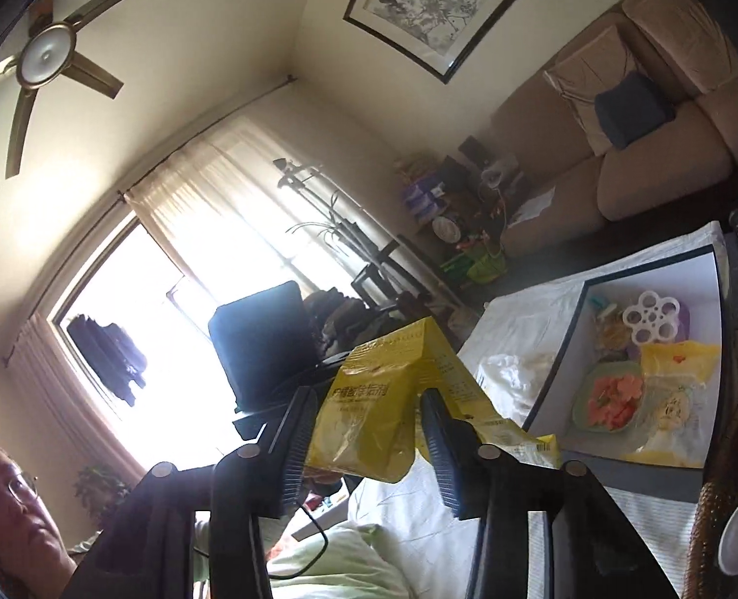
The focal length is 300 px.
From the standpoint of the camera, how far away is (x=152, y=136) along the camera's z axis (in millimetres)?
1620

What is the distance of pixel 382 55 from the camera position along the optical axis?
1.717 meters

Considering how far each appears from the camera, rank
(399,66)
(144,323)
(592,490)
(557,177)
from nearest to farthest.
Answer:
(592,490)
(557,177)
(399,66)
(144,323)

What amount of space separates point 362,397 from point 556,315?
72.0 centimetres

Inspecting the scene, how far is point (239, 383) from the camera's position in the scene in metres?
0.209

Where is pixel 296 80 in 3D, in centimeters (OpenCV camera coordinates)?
(-69.5, -214.1, 231.5)

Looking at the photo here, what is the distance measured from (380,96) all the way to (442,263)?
4.844 feet

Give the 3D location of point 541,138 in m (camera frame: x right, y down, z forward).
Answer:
(0.962, -0.913, 1.319)

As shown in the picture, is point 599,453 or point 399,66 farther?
point 399,66

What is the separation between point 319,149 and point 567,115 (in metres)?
1.849

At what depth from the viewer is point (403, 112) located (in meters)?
2.053

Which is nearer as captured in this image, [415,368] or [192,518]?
[192,518]

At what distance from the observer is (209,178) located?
1963 mm

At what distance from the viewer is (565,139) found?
1179 millimetres

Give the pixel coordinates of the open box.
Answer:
(713, 294)

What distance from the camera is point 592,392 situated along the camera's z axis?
15.46 inches

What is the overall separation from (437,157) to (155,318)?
313.1 centimetres

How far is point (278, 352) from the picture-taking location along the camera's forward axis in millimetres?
234
